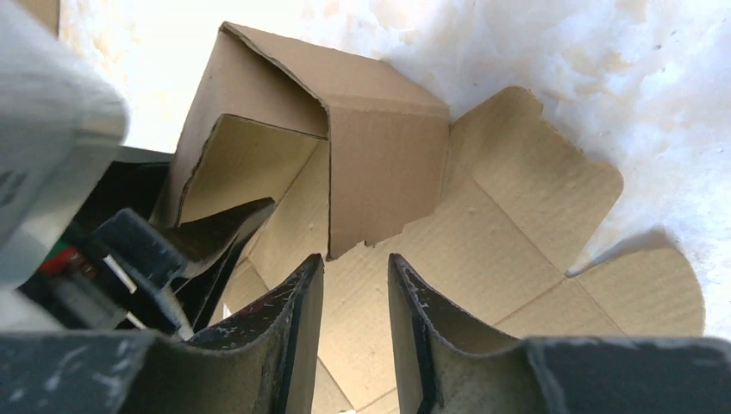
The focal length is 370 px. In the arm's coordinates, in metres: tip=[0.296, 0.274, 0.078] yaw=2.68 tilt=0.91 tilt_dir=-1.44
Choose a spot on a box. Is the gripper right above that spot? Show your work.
Box: at (528, 197)
Going straight down, the gripper lands at: (425, 233)
Gap right in the picture ≈ 0.051 m
Gap up in the picture ≈ 0.023 m
Picture right, in the arm's axes = (cos(yaw), sin(yaw)) = (cos(2.68), sin(2.68)) = (-0.895, 0.445)
Picture up, in the arm's axes = (-sin(yaw), cos(yaw)) = (-0.445, -0.895)
Move = gap right × picture right + gap up × picture up = 0.051 × (-0.895, 0.445) + 0.023 × (-0.445, -0.895) = (-0.056, 0.002) m
Target = tip + move = (0.296, 0.274) + (-0.056, 0.002) = (0.240, 0.276) m
Distance to move = √((-0.056)² + 0.002²) = 0.056 m
Lined up (within 0.02 m)? 0.056 ≥ 0.02, so no
